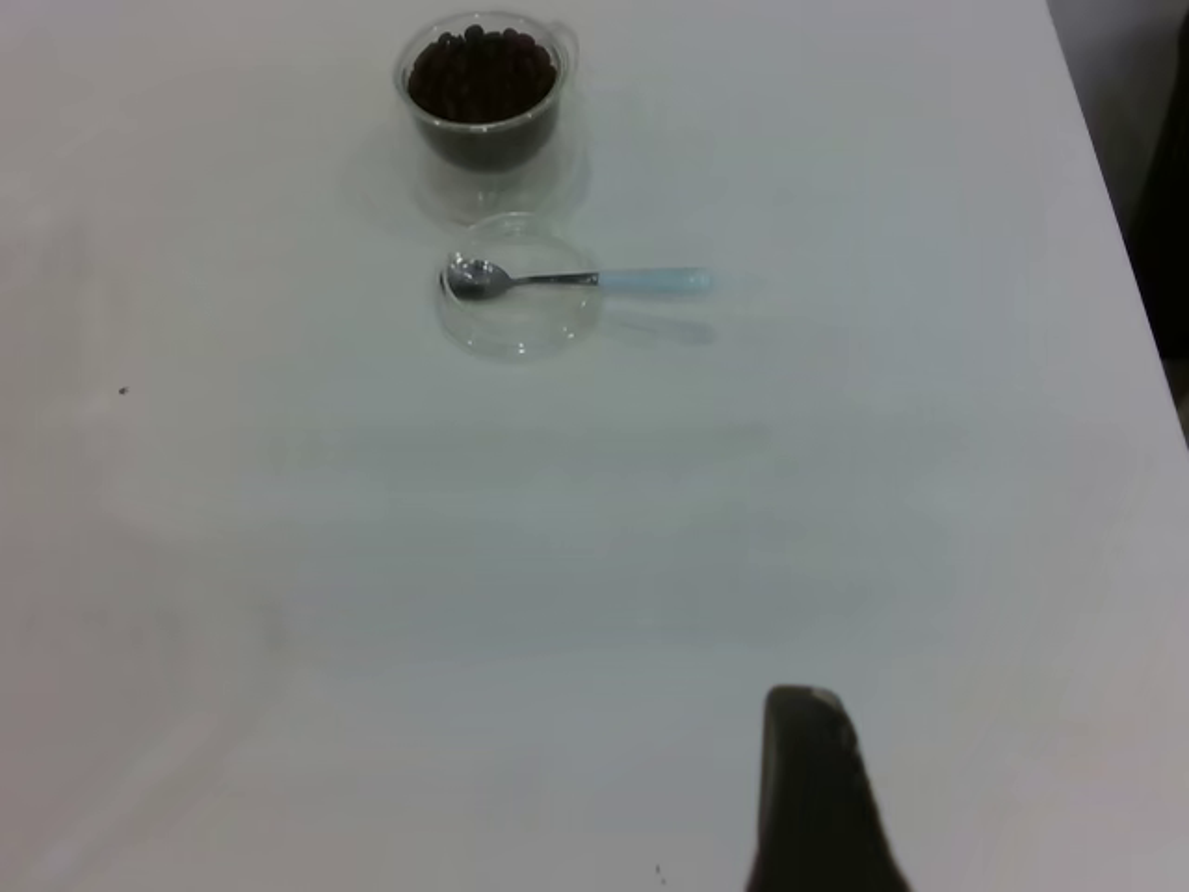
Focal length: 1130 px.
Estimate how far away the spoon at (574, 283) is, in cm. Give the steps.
Actual size ≈ 13.6 cm
Endpoints: (444, 275), (704, 291)
Size in the image = sqrt((704 - 444)^2 + (291 - 275)^2) = 260 px
Depth = focal length * actual size / size in the image = 1130 * 13.6 / 260 = 59.1 cm
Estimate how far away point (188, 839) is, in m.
0.46
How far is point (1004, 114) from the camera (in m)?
0.64
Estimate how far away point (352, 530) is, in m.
0.52
